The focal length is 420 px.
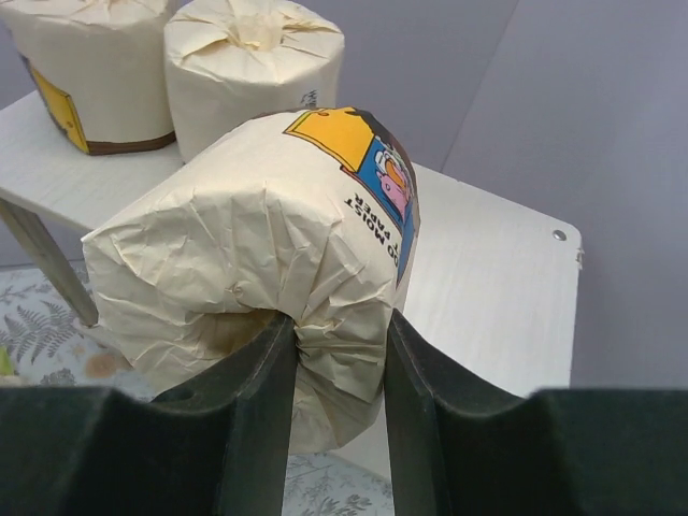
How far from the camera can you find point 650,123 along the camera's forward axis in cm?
35.0

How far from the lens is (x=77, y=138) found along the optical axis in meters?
0.327

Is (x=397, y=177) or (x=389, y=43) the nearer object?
(x=397, y=177)

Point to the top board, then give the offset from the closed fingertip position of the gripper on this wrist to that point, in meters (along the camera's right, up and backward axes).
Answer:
(483, 280), offset (0.108, 0.006, -0.177)

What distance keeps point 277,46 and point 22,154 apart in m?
0.228

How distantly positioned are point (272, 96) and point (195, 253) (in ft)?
0.553

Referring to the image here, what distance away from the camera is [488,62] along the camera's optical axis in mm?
561

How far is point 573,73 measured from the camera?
16.74 inches

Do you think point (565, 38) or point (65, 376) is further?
point (65, 376)

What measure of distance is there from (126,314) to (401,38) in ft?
1.660

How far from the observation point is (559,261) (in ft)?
1.141

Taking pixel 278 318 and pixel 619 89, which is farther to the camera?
pixel 619 89

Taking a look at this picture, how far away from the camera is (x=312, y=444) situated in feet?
0.500

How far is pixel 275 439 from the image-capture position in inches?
3.85

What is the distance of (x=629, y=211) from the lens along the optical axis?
37.8cm

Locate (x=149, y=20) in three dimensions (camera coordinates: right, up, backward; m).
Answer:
(-0.127, 0.158, -0.274)

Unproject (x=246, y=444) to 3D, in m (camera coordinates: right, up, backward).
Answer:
(-0.016, -0.030, -0.069)

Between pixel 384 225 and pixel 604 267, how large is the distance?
37.0 centimetres
